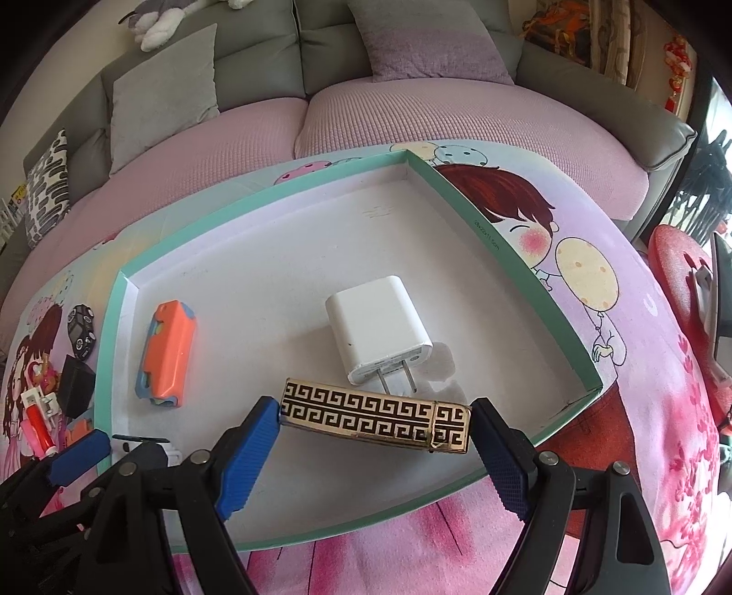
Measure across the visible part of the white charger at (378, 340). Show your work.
True size ≈ 4.1 cm
Opposite edges: (339, 354), (423, 326)
Apparent size = √((423 − 339)² + (354 − 326)²) = 89 px
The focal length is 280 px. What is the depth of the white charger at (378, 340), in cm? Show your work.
Depth = focal length × true size / apparent size = 280 × 4.1 / 89 = 12.9 cm
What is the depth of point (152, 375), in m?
0.13
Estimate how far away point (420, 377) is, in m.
0.14
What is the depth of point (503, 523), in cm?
10.0
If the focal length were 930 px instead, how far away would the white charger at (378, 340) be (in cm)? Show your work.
Depth = focal length × true size / apparent size = 930 × 4.1 / 89 = 42.8 cm
